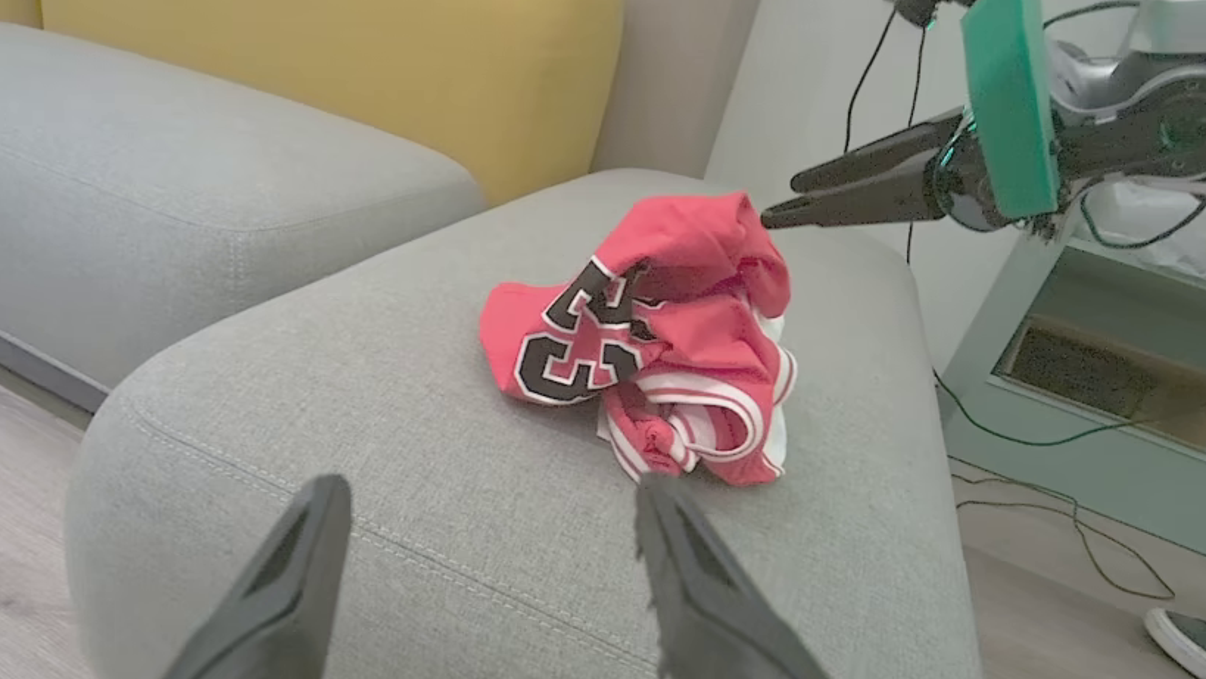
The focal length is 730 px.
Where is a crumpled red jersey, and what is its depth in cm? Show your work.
Position in the image: (648, 335)
Opposite edges: (484, 351), (780, 337)
Size in pixels = sqrt((780 - 484)^2 + (351 - 337)^2) = 296 px
Physical size ≈ 17.2 cm
Distance from the camera = focal length * physical size / size in pixels = 730 * 17.2 / 296 = 42.4 cm
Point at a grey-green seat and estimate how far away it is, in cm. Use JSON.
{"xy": [458, 594], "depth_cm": 36.1}
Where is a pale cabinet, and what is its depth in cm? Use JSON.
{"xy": [1144, 483], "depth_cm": 121.3}
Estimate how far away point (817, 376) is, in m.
0.59
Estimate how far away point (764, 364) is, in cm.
38.7
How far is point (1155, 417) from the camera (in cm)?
121.1
